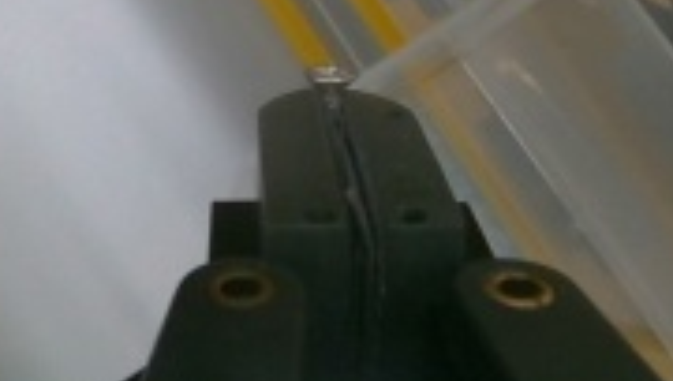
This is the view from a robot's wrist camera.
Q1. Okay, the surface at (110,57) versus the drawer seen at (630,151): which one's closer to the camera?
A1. the drawer seen at (630,151)

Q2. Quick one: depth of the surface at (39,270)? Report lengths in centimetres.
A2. around 39.5 centimetres

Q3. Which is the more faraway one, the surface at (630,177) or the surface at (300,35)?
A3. the surface at (300,35)

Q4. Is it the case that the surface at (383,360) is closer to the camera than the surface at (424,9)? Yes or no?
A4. yes

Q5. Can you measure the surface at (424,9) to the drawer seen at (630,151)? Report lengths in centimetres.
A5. around 12.5 centimetres

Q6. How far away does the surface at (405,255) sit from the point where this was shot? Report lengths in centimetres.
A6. around 8.3 centimetres

